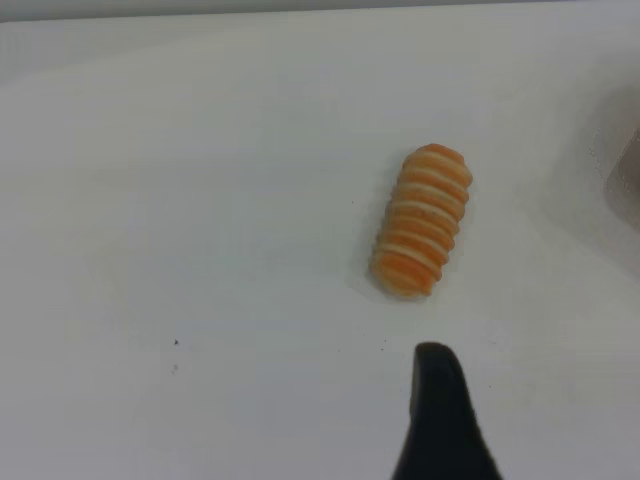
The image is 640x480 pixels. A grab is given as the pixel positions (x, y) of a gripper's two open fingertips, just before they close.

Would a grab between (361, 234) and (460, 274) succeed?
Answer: Yes

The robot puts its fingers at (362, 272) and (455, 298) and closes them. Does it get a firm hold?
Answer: No

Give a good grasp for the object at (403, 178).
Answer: [[374, 205], [468, 237]]

